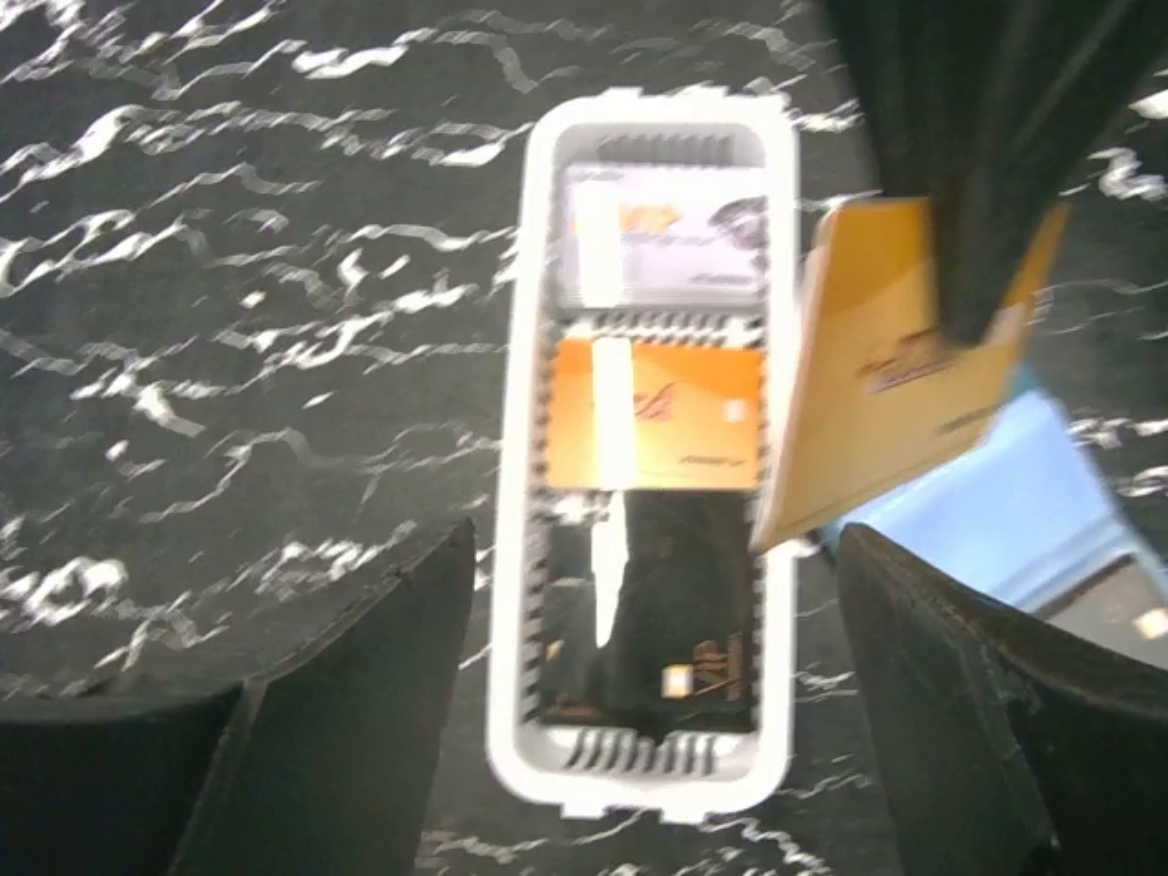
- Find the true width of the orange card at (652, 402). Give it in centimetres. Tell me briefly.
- Around 5.8 centimetres across.
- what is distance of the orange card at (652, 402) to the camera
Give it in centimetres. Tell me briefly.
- Depth: 31.4 centimetres.
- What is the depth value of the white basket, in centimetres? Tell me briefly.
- About 28.6 centimetres.
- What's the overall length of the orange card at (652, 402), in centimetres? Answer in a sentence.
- I'd say 8.4 centimetres.
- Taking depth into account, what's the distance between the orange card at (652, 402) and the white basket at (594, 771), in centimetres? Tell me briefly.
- About 14.0 centimetres, straight-line.
